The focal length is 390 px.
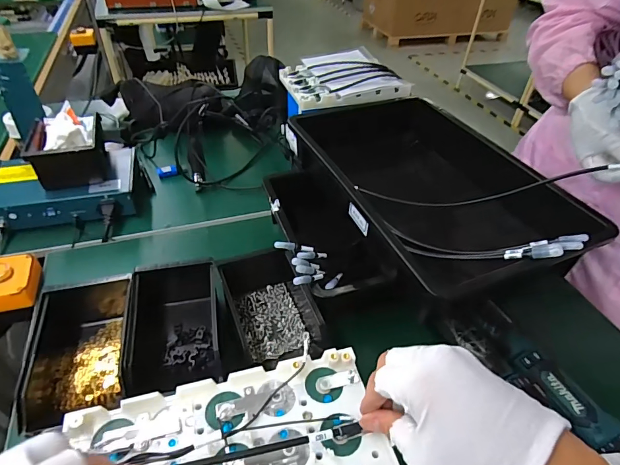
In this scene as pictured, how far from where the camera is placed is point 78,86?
1927 millimetres

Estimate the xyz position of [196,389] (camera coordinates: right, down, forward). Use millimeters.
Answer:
(-95, 132, 330)

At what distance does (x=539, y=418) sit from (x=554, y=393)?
10.81 inches

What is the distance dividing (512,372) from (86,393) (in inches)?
20.21

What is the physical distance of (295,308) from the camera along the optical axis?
1.867 feet

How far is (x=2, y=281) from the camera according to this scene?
0.546 meters

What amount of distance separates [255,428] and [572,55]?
62.1 cm

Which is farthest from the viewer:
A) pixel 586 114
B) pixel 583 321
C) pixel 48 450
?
pixel 583 321

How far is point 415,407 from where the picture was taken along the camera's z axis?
25.1 cm

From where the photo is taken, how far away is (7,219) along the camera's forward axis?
640mm

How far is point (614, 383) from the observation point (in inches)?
21.60

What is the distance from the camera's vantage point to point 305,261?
1.689ft

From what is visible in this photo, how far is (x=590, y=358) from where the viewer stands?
0.574 m

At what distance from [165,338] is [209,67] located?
2443 mm

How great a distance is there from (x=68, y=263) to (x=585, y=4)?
2.912ft

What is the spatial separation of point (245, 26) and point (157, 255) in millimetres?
2183

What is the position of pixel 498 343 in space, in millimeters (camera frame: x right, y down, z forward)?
(248, 146, 517)

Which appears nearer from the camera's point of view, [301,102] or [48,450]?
[48,450]

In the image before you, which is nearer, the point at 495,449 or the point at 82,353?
the point at 495,449

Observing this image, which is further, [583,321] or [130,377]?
[583,321]

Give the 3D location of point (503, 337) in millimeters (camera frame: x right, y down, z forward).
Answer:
(257, 139, 519)

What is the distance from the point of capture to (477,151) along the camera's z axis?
2.128ft

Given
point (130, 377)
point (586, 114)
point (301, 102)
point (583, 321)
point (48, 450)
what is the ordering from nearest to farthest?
1. point (48, 450)
2. point (130, 377)
3. point (586, 114)
4. point (583, 321)
5. point (301, 102)
